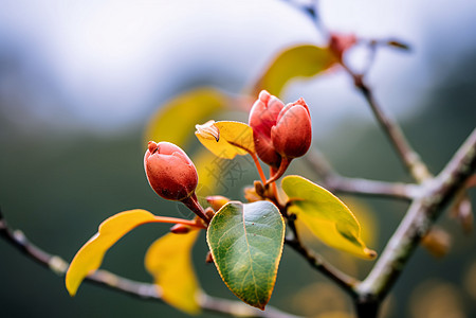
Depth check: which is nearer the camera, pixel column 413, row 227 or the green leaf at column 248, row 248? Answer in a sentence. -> Of the green leaf at column 248, row 248 and pixel column 413, row 227, the one nearer the lens is the green leaf at column 248, row 248.
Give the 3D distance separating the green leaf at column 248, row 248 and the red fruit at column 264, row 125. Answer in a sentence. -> The direct distance between the green leaf at column 248, row 248 and the red fruit at column 264, row 125 works out to 46 millimeters.
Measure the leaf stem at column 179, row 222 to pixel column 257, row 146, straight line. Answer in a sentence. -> Pixel column 257, row 146 lies at a distance from the leaf stem at column 179, row 222 of about 38 millimeters.
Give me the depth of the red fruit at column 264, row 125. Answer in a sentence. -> The depth of the red fruit at column 264, row 125 is 185 millimeters.
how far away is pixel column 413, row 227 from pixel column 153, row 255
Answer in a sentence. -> The distance separating pixel column 153, row 255 and pixel column 413, row 227 is roughly 122 millimeters.
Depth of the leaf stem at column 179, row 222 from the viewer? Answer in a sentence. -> The camera depth at the leaf stem at column 179, row 222 is 189 millimeters.
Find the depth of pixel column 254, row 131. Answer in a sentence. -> Looking through the camera, pixel column 254, row 131 is about 186 millimeters away.
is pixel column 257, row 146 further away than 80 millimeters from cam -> Yes.
